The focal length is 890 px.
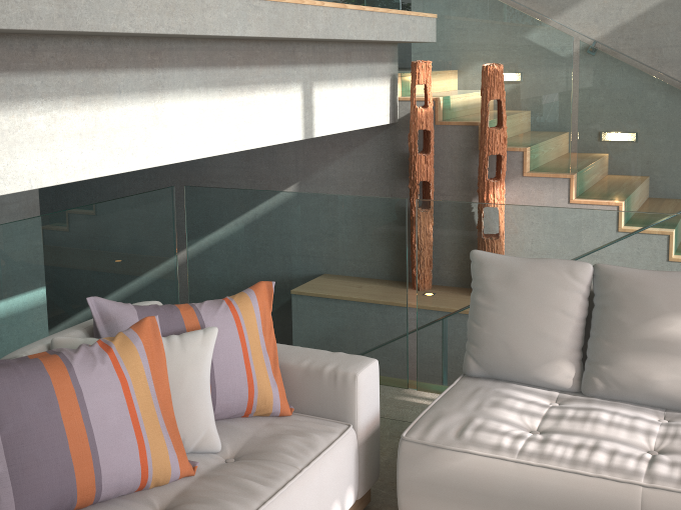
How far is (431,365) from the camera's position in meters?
4.47

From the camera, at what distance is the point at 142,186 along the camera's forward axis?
24.9 ft

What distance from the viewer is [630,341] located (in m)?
3.28

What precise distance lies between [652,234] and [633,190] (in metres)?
2.16

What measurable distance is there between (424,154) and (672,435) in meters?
3.51

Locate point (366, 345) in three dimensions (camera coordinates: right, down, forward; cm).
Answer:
(13, 46, 461)

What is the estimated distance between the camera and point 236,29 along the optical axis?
12.8 ft

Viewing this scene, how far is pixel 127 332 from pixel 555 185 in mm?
3993

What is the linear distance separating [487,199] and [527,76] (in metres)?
0.90

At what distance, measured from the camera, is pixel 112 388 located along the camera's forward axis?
8.50 ft

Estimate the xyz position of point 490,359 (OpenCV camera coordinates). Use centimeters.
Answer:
(59, 41, 351)

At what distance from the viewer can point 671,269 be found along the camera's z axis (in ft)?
12.7

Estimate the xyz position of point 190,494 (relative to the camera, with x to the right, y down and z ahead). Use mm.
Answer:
(-440, 702, 2657)

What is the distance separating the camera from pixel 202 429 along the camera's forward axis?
2920mm

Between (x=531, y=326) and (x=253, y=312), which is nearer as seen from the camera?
(x=253, y=312)

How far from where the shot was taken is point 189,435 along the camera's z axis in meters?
2.89

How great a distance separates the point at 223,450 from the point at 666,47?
5.38 meters

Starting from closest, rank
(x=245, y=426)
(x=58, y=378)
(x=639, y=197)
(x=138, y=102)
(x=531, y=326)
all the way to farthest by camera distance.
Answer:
(x=58, y=378) < (x=245, y=426) < (x=531, y=326) < (x=138, y=102) < (x=639, y=197)

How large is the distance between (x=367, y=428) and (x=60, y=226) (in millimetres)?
1838

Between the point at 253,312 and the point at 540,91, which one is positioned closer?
the point at 253,312

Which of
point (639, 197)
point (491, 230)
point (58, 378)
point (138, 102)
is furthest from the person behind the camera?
point (639, 197)

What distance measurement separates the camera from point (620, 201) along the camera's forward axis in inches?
233
